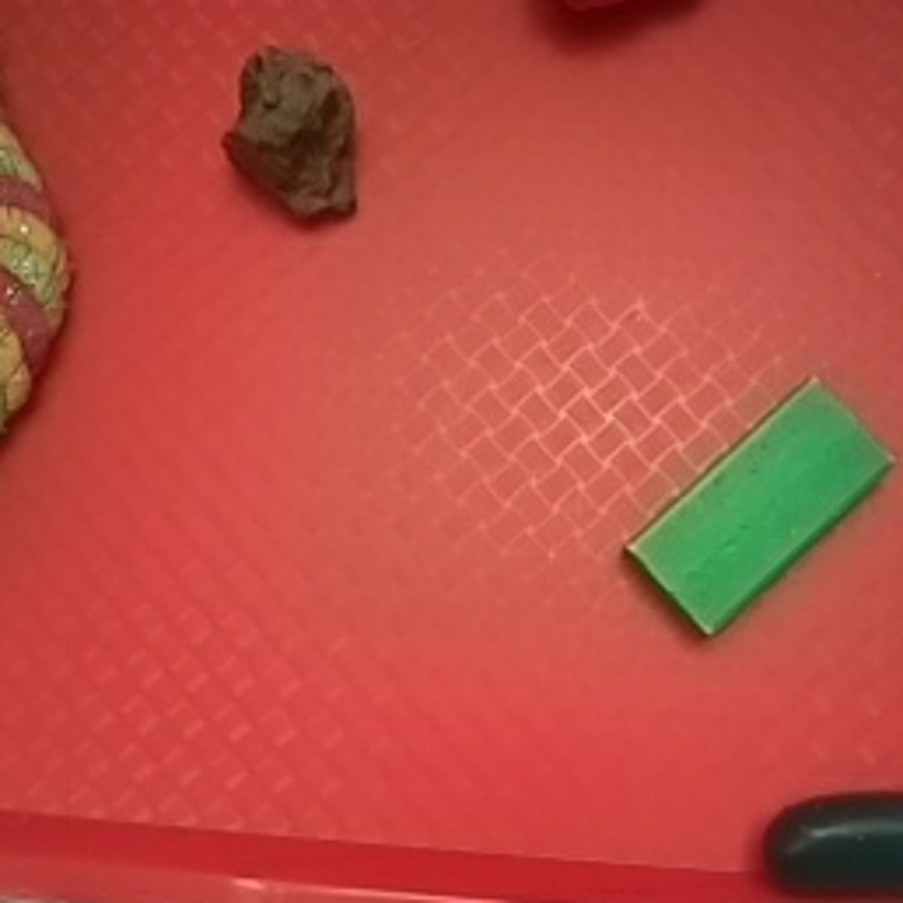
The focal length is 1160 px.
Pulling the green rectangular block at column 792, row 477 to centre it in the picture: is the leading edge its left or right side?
left
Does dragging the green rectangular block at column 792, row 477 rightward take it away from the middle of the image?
yes
